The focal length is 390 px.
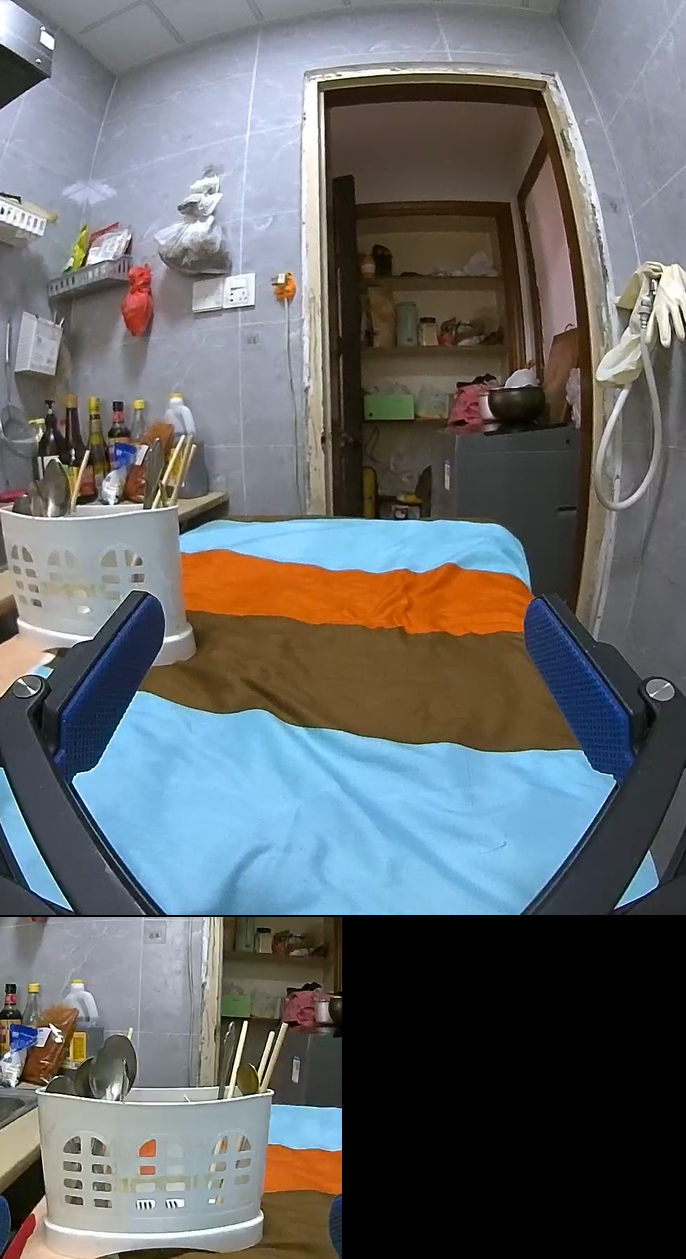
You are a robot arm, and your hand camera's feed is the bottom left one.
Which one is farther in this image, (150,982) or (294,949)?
(294,949)

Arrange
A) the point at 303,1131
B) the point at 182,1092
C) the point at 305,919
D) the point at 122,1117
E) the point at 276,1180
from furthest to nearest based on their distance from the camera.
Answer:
the point at 305,919
the point at 303,1131
the point at 276,1180
the point at 182,1092
the point at 122,1117

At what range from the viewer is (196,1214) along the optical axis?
291 millimetres

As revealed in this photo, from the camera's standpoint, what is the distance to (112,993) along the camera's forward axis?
100.3 centimetres

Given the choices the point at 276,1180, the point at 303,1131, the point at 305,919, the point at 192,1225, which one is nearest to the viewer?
the point at 192,1225

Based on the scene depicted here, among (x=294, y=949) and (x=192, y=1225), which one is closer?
(x=192, y=1225)

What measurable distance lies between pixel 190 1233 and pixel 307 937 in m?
2.304

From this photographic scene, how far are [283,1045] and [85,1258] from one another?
147.0 cm

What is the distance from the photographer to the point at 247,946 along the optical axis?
7.152ft

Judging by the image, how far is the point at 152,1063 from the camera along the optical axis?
103.3 cm

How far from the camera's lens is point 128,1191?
280 mm

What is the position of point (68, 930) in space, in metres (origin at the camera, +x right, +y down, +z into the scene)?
(-0.277, -0.427, 0.976)

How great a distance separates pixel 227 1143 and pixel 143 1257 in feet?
0.363

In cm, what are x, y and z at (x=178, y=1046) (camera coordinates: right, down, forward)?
(2.0, -10.7, 102.2)

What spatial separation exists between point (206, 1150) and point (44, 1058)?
70.2cm

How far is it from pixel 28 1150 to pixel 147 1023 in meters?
0.591

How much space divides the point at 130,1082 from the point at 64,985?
78.4cm

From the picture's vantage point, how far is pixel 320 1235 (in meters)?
0.312

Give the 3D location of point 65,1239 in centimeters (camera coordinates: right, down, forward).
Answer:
(-8.3, 12.0, 28.6)

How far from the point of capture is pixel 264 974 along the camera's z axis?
224.2 centimetres

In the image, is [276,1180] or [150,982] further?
[150,982]

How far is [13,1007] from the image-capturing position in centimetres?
98.4

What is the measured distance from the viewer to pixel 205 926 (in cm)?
95.7
